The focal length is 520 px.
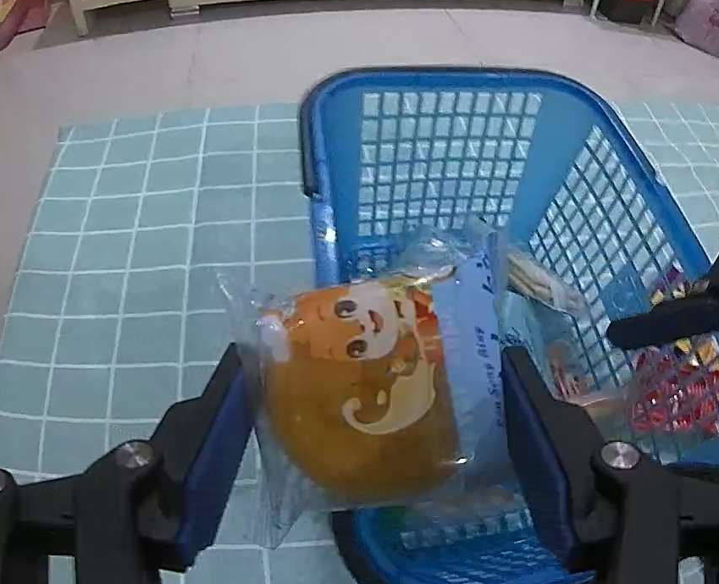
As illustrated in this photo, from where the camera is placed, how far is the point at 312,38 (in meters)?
1.29

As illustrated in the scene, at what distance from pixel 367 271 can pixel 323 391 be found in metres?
0.24

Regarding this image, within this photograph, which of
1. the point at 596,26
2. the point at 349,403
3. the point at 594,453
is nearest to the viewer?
the point at 594,453

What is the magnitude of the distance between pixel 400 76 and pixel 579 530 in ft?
0.83

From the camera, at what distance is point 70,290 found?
32.3 cm

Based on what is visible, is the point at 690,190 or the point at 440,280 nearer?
the point at 440,280

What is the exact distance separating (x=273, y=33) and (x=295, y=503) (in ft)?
4.64

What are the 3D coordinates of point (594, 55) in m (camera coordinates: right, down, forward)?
(0.723, -0.701, 1.346)

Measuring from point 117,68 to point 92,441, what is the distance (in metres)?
1.25

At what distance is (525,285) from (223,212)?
0.714 feet

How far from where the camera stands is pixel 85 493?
0.07 meters

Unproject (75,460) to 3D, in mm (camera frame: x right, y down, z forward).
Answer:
(-163, 103, 259)

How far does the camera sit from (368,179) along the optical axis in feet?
1.04

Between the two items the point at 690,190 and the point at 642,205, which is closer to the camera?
the point at 642,205

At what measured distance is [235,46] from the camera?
4.098ft

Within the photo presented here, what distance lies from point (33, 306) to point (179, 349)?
4.65 inches

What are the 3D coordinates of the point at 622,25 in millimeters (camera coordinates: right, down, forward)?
(934, -907, 1480)

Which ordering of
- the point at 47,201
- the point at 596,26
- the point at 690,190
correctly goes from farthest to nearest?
the point at 596,26
the point at 690,190
the point at 47,201

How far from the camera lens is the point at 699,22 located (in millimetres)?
1384

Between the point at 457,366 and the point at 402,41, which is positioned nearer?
the point at 457,366

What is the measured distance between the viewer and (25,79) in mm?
1169

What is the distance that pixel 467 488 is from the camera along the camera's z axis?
106 mm

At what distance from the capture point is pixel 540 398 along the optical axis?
0.10m
